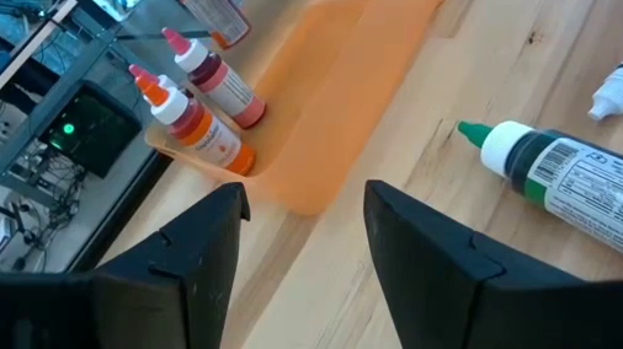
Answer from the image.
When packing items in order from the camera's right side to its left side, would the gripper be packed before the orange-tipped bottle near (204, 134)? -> Yes.
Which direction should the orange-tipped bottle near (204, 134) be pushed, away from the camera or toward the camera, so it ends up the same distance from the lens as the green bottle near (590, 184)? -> Toward the camera.
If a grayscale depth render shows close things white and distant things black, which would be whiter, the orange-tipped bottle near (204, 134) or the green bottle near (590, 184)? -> The green bottle.
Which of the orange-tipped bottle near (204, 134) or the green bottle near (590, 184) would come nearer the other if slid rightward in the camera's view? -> The orange-tipped bottle.
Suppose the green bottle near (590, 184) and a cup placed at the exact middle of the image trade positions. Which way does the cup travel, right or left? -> Right.
